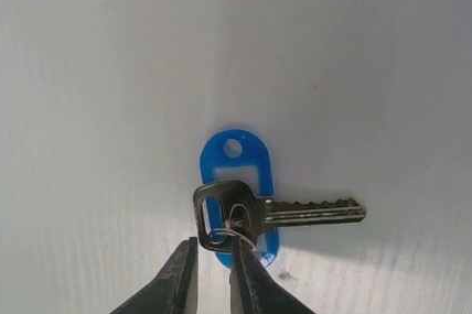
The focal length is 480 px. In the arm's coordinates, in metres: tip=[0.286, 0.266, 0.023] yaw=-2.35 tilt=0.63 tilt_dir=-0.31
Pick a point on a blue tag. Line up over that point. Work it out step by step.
Blue tag: pixel (235, 155)
Spot straight below the gripper: (221, 242)
Gap right in the image ≈ 0.003 m
Gap up in the image ≈ 0.028 m
Image right, in the arm's axes = (cos(yaw), sin(yaw)) = (cos(-2.35), sin(-2.35)) = (-0.703, -0.711)
Image up, in the arm's axes = (-sin(yaw), cos(yaw)) = (0.711, -0.703)
Move = gap right × image right + gap up × image up = 0.003 × (-0.703, -0.711) + 0.028 × (0.711, -0.703) = (0.018, -0.022) m
New position = tip + move = (0.286, 0.266) + (0.018, -0.022) = (0.304, 0.244) m
Length of the move = √(0.018² + (-0.022)²) = 0.028 m
Lined up before moving (within 0.02 m)? 0.028 ≥ 0.02, so no
